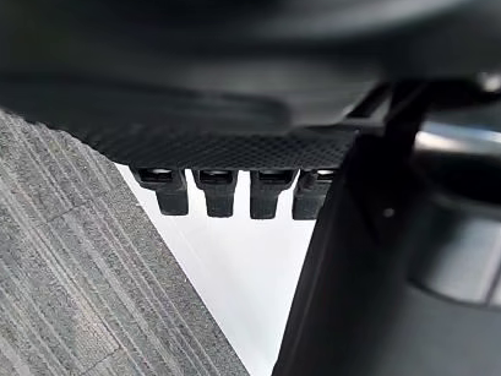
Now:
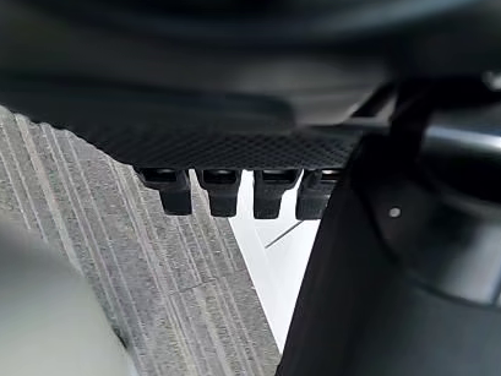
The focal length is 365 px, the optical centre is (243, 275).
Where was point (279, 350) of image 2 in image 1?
[182, 268]
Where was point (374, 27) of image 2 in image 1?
on the gripper
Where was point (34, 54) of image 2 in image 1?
on the gripper
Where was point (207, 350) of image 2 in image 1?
[98, 283]
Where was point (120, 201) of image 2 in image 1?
out of view
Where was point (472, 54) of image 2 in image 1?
on the gripper
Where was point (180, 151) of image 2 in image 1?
on the gripper
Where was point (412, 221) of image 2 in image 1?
on the gripper
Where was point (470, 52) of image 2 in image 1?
on the gripper
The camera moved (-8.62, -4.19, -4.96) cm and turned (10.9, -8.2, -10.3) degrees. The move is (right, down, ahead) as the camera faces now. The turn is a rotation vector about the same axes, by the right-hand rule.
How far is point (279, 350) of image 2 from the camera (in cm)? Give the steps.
Same point in image 1: (182, 268)
Lens distortion: small
Without the rotation = (182, 268) rotated by (-10.9, 8.2, 10.3) degrees = (230, 331)
Disparity in x = 230 - 279 = -49 px
Pixels from centre = 230 - 243 = -13 px
Depth = (focal length * move right - pixels from centre * move ahead) / disparity = (365 * (-8.62) - (-13) * (-4.96)) / (-49) = (-3146.3 - 64.48) / (-49) = -3210.78 / (-49) = 65.5 cm
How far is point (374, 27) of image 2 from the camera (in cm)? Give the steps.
Same point in image 1: it moves with the camera, so can't triangulate
Depth ≈ 4.1 cm
